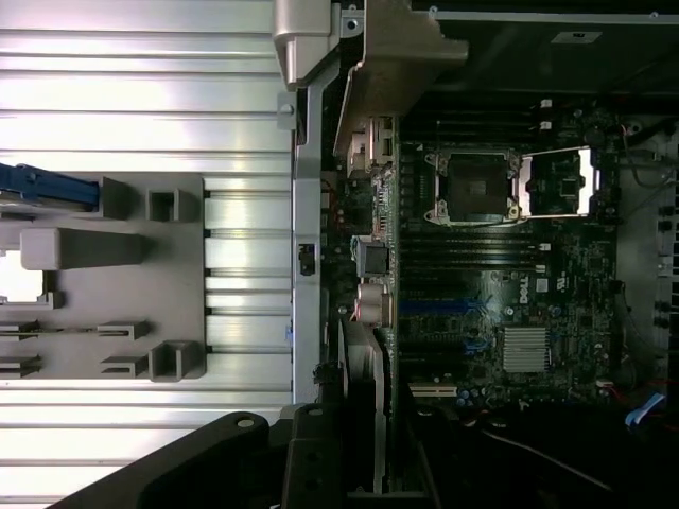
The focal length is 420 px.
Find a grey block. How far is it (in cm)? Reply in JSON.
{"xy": [48, 248], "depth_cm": 27.9}
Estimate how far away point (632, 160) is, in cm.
42.1
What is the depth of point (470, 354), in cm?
41.0
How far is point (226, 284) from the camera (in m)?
0.43
